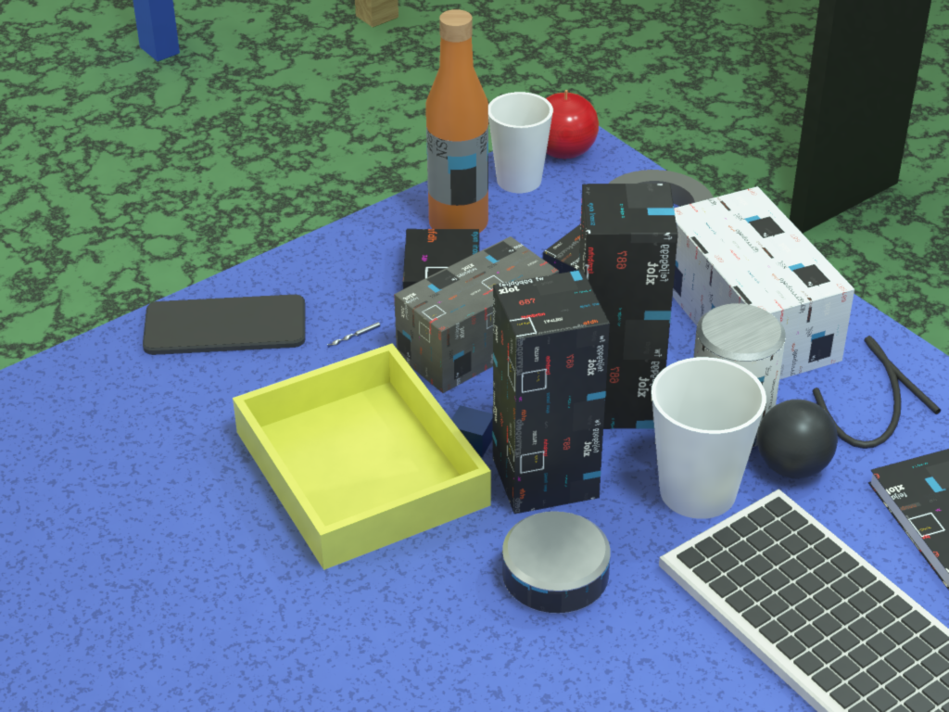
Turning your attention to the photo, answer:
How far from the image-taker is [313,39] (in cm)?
363.3

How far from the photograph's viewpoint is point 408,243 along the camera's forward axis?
169.1 cm

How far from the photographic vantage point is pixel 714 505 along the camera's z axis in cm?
143.6

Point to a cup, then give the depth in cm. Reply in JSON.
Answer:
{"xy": [519, 139], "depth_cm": 174.8}

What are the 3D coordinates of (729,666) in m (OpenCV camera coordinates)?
(0.194, 0.235, 1.329)

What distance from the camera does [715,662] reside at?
133.2cm

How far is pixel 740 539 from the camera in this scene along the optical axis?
1.410 metres

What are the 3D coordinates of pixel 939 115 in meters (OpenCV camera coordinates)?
(0.904, -0.468, 3.403)

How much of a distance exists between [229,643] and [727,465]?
41.6 cm

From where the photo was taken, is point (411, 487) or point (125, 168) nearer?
point (411, 487)

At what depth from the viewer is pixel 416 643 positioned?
1.347m

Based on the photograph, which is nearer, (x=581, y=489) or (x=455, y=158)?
(x=581, y=489)

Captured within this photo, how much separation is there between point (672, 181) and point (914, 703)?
66.6 cm

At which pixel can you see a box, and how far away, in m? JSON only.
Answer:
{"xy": [549, 389], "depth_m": 1.370}

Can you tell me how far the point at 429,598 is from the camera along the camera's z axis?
1383mm

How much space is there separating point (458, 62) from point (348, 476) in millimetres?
413

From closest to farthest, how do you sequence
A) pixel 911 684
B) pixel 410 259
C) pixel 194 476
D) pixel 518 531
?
pixel 911 684
pixel 518 531
pixel 194 476
pixel 410 259

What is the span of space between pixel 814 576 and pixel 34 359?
0.729 meters

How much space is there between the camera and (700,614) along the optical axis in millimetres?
1369
